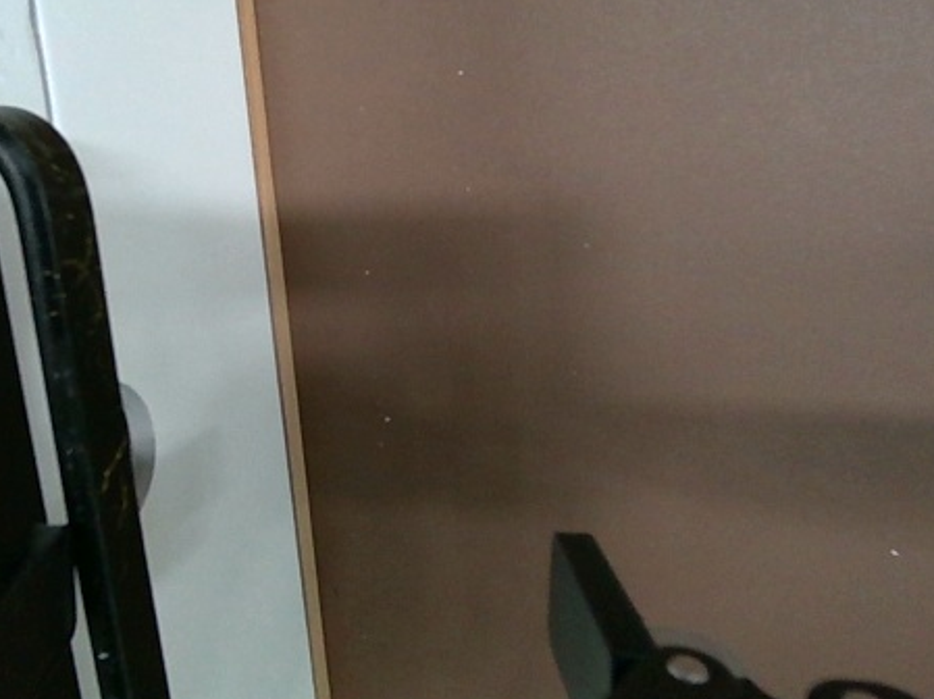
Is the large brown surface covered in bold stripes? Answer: No, it's plain brown with a few pale specks
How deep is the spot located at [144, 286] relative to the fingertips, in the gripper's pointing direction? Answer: In the gripper's forward direction, the gap from the tips to the spot located at [144, 286] measures 6.0 cm.
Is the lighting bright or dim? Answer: Fairly dim, with soft shadows
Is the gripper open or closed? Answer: Can't tell; it's only partly in view
